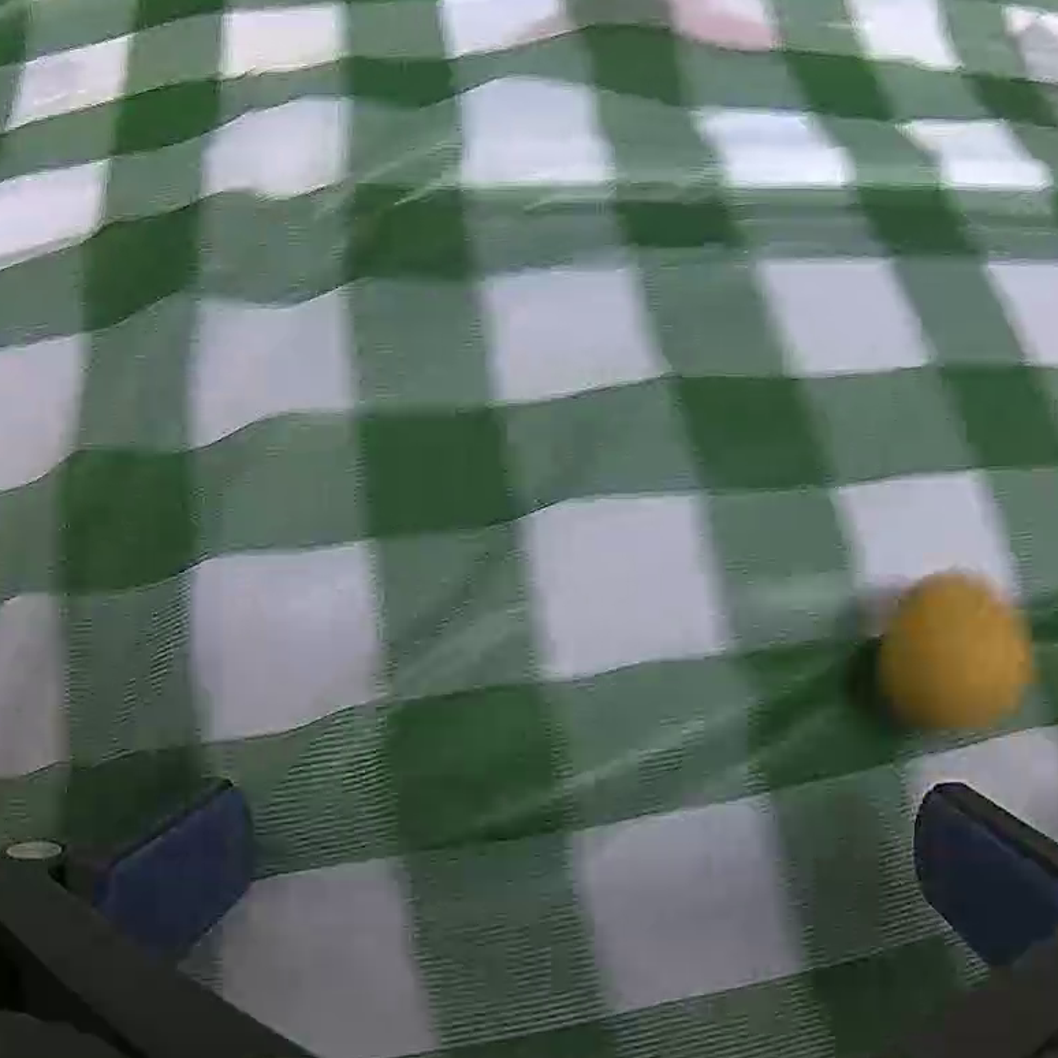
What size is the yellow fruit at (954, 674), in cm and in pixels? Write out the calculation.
Physical size ≈ 2.9 cm
Edges: (954, 573), (954, 736)
Size in pixels = 736 - 573 = 163 px
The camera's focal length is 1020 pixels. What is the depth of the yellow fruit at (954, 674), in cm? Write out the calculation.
Distance from the camera = focal length · physical size / size in pixels = 1020 · 2.9 / 163 = 18.1 cm
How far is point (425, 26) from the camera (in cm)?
24.7
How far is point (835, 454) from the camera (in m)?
0.198
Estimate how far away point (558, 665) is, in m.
0.170
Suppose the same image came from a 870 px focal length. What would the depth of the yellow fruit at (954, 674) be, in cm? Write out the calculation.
Distance from the camera = focal length · physical size / size in pixels = 870 · 2.9 / 163 = 15.5 cm
